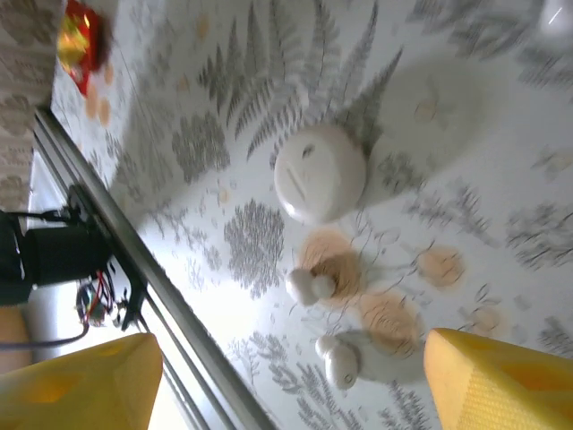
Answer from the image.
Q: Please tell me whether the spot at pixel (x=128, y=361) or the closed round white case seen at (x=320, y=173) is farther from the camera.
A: closed round white case seen at (x=320, y=173)
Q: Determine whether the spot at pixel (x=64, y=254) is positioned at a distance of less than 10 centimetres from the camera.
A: no
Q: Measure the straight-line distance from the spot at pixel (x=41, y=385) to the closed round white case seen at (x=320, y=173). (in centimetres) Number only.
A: 12.3
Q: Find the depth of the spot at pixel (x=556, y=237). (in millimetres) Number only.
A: 120
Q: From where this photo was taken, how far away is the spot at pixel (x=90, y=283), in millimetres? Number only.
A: 396
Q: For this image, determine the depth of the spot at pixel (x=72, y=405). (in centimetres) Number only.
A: 5.9
